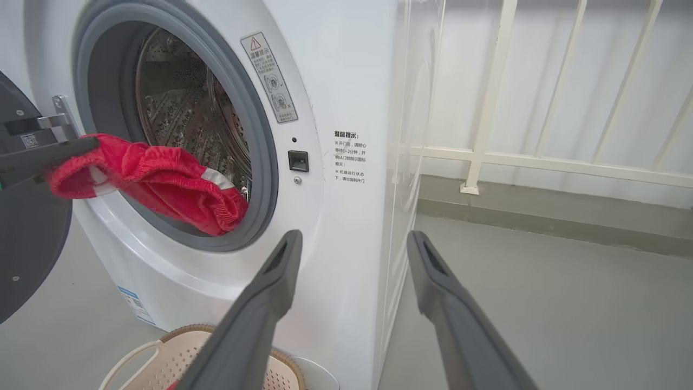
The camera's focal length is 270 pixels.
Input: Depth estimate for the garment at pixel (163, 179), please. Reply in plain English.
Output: 10.5 inches or so.
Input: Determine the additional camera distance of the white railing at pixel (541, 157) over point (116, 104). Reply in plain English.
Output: Around 21.9 inches, I think.
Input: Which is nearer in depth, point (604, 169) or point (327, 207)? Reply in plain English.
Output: Point (327, 207) is nearer.
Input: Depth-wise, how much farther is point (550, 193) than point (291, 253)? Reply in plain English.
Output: Around 37.6 inches, I think.
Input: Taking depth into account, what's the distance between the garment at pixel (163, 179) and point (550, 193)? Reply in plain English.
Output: Around 50.3 inches.
